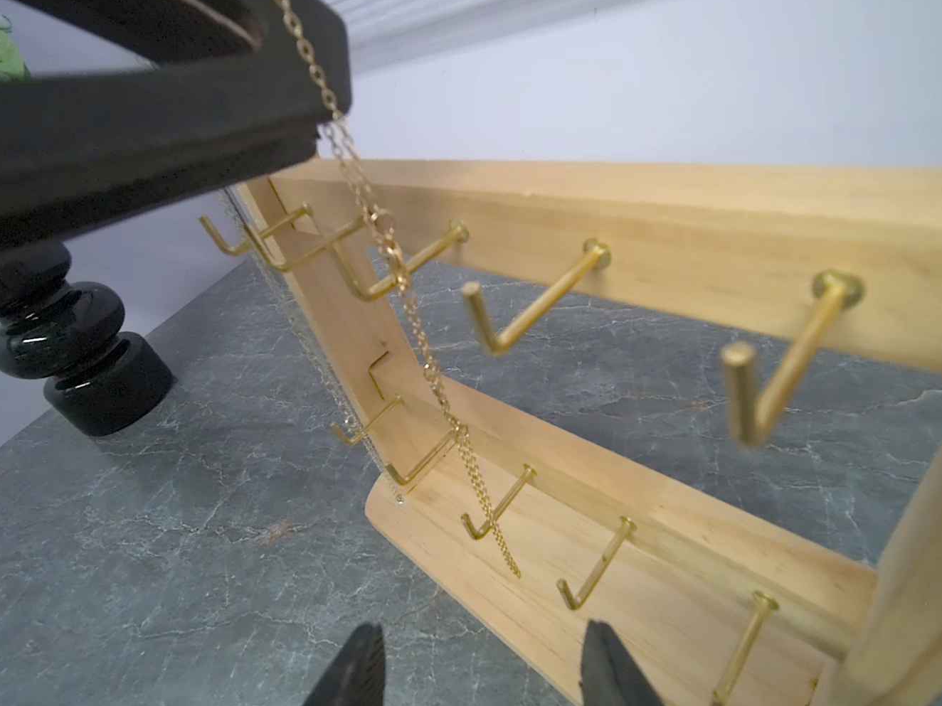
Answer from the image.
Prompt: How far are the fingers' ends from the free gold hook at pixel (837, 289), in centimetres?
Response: about 8.5cm

